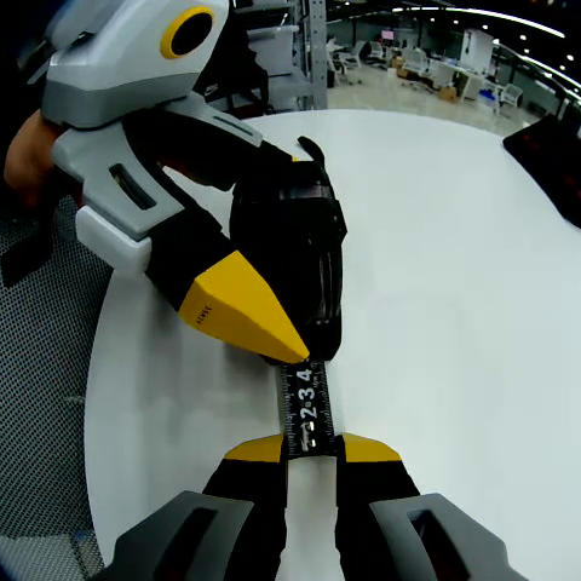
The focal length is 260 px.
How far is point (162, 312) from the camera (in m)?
0.172
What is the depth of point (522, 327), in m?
0.151
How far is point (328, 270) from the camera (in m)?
0.109
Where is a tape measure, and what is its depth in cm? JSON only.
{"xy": [308, 426], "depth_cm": 10.7}
